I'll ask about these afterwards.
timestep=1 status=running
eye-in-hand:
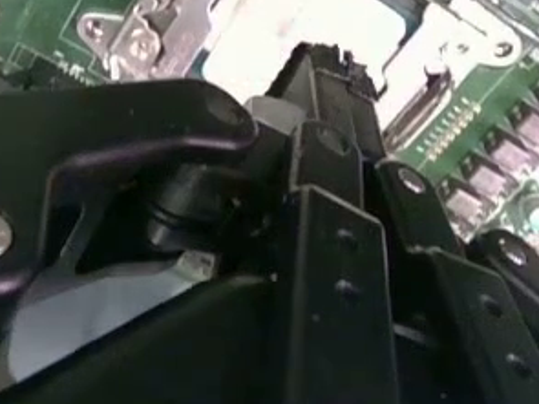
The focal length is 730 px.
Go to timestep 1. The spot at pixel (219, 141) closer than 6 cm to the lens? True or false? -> False
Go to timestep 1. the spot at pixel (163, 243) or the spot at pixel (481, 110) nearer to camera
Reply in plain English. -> the spot at pixel (163, 243)
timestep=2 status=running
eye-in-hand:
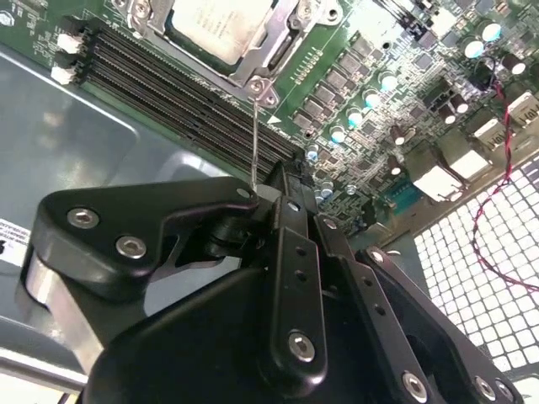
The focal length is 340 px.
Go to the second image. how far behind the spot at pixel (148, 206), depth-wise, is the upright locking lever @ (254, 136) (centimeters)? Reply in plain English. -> About 12.5 cm further away.
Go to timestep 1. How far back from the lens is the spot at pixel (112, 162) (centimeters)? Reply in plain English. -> Roughly 9.1 cm from the viewpoint.
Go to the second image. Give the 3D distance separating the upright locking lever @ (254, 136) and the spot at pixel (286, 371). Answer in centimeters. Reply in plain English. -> Just about 16.5 cm.
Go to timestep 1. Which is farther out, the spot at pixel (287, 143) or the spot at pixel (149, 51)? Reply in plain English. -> The spot at pixel (149, 51) is further.
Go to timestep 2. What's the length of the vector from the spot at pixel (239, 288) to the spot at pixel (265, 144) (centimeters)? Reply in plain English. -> Around 15.0 cm.
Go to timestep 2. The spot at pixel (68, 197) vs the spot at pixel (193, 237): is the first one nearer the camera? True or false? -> True
